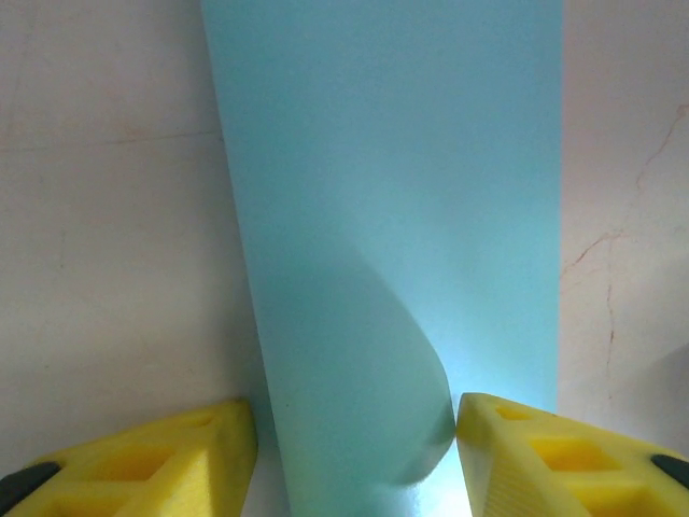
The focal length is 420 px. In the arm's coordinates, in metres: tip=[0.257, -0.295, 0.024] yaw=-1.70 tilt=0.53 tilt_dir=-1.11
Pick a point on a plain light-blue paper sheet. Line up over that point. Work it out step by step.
Plain light-blue paper sheet: at (391, 128)
Where the gripper would land: (346, 409)
Offset right in the image ≈ 0.013 m
Offset up in the image ≈ 0.063 m
Image right, in the arm's axes = (cos(yaw), sin(yaw)) = (cos(-1.70), sin(-1.70)) = (-0.129, -0.992)
Image up, in the arm's axes = (-sin(yaw), cos(yaw)) = (0.992, -0.129)
Move = offset right * image right + offset up * image up = 0.013 * (-0.129, -0.992) + 0.063 * (0.992, -0.129) = (0.061, -0.021) m
New position = tip + move = (0.257, -0.295) + (0.061, -0.021) = (0.318, -0.316) m
Distance to move = sqrt(0.061^2 + (-0.021)^2) = 0.065 m
Lined up before moving (within 0.02 m)? 0.065 >= 0.02, so no
